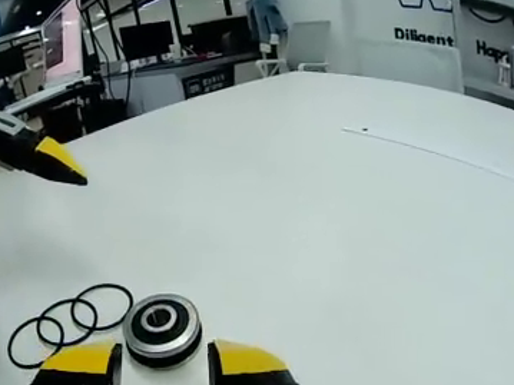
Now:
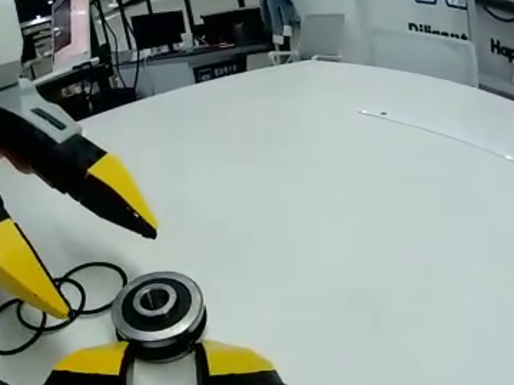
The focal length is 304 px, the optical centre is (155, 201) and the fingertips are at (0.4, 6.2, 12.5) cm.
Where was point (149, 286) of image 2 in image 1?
[154, 307]
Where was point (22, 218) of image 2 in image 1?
[25, 238]
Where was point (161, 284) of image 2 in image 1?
[163, 304]
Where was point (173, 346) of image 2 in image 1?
[175, 357]
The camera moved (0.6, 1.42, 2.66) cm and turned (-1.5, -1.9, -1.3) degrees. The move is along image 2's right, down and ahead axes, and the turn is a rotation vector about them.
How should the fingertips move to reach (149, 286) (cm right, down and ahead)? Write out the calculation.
Same point in image 1: (154, 307)
Lens distortion: too large to triangulate
Depth ≈ 13.6 cm
Right of the camera = (x − centre x) × depth ÷ focal length = (149 − 155) × 13.6 ÷ 304 = -0.3 cm
Down from the camera = (y − centre y) × depth ÷ focal length = (286 − 201) × 13.6 ÷ 304 = 3.8 cm
From the fingertips = (right, down, depth) − fingertips = (-0.3, 3.8, 13.6) − (0.4, 6.2, 12.5) = (-0.7, -2.4, 1.1) cm
If I closed now, would that point be between the fingertips? no
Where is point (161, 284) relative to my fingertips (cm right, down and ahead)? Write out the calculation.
Same point in image 1: (163, 304)
Lens distortion: too large to triangulate
Depth ≈ 13.6 cm
Right of the camera = (x − centre x) × depth ÷ focal length = (161 − 155) × 13.6 ÷ 304 = 0.3 cm
Down from the camera = (y − centre y) × depth ÷ focal length = (284 − 201) × 13.6 ÷ 304 = 3.7 cm
From the fingertips = (right, down, depth) − fingertips = (0.3, 3.7, 13.6) − (0.4, 6.2, 12.5) = (-0.1, -2.5, 1.1) cm
If I closed now, would that point be between the fingertips? no
